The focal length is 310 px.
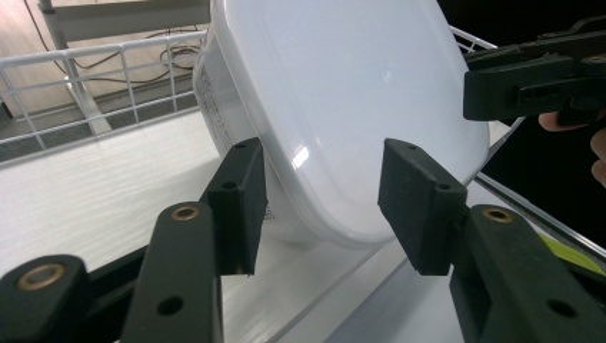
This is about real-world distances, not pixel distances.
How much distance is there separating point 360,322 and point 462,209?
297 mm

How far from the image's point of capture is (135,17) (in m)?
1.443

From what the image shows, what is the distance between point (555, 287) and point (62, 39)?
173.9 cm

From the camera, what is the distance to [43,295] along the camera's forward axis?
51mm

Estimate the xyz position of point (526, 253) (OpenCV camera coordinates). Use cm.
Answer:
(4.4, 1.6, 6.1)

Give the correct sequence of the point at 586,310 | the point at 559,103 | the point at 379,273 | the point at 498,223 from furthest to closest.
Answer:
1. the point at 379,273
2. the point at 559,103
3. the point at 498,223
4. the point at 586,310

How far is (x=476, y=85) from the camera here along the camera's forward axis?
0.142m

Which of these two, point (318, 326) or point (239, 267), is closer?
point (239, 267)

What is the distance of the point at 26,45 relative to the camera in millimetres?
1589

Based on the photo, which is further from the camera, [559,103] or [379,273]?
[379,273]

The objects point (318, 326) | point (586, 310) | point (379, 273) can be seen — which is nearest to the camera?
point (586, 310)

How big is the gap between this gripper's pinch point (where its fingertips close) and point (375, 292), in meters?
0.293

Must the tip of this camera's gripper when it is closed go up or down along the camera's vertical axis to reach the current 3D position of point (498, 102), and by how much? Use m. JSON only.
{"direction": "up", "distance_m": 0.034}

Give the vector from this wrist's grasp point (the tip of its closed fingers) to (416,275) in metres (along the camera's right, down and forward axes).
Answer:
(0.132, 0.127, 0.274)

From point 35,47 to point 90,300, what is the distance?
84.76 inches

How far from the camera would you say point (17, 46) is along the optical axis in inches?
62.58

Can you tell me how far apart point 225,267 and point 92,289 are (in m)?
0.030

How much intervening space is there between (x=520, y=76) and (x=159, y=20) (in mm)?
1738

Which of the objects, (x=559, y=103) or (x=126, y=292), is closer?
(x=126, y=292)

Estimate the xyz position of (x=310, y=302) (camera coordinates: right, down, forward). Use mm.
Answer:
(4, 60, 142)

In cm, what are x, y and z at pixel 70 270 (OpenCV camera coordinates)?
(-4.3, 1.8, 5.7)

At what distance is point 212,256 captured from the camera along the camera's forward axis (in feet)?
0.202

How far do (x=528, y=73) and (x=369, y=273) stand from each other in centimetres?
27.7

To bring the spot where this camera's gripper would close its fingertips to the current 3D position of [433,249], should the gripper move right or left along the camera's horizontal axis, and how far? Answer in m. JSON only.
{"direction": "right", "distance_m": 0.025}

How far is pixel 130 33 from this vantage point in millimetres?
1479

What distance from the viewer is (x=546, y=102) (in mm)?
135

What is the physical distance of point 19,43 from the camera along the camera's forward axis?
62.27 inches
